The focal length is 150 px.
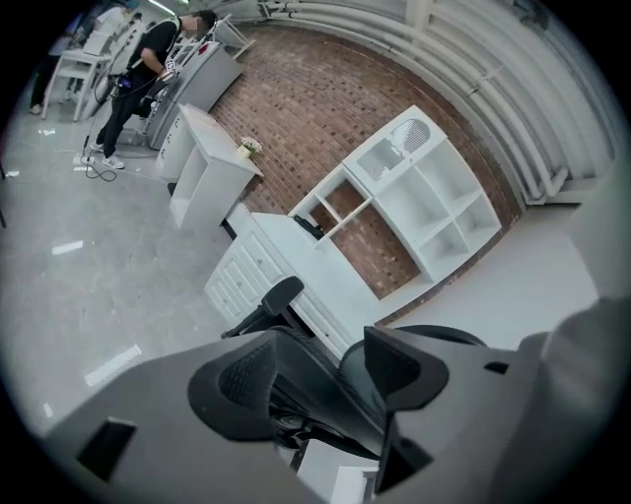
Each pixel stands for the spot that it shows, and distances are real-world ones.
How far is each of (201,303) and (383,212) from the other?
1372mm

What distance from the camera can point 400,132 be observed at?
0.693 metres

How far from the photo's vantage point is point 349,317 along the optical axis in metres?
0.762

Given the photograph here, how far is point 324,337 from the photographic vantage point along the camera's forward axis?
2.292 ft

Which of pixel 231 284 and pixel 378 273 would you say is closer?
pixel 231 284

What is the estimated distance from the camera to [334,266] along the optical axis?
1045mm

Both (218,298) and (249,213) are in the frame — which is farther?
(249,213)

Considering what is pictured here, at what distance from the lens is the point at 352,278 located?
3.618 feet

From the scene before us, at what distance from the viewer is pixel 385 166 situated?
30.85 inches

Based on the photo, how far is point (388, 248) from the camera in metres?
1.140

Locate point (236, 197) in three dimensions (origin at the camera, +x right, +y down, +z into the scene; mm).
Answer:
(-763, -536, 1253)

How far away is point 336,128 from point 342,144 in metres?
0.163

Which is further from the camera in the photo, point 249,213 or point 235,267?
point 249,213

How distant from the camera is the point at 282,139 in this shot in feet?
3.821

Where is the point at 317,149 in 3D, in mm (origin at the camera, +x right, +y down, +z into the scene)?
(4, -893, 1113)

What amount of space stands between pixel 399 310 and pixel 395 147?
4.229 ft

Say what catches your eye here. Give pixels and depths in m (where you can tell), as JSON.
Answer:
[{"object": "chair", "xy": [278, 295], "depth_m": 0.522}, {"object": "person", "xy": [148, 60]}]

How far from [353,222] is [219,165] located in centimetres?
109.5
